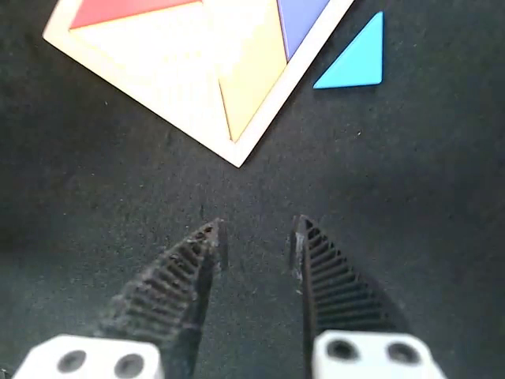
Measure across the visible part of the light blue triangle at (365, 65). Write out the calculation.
True span ≈ 2.5 cm
Edge pixels: (345, 48), (382, 79)
Span in the image = √((382 - 345)² + (79 - 48)²) = 48 px
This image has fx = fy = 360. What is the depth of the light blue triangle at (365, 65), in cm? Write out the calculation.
Depth = focal length · true span / span in the image = 360 · 2.5 / 48 = 18.8 cm
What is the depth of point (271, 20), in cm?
18.5
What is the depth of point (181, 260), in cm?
10.9
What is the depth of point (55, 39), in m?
0.186
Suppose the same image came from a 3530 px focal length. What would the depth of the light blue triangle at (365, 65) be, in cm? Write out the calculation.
Depth = focal length · true span / span in the image = 3530 · 2.5 / 48 = 183.9 cm
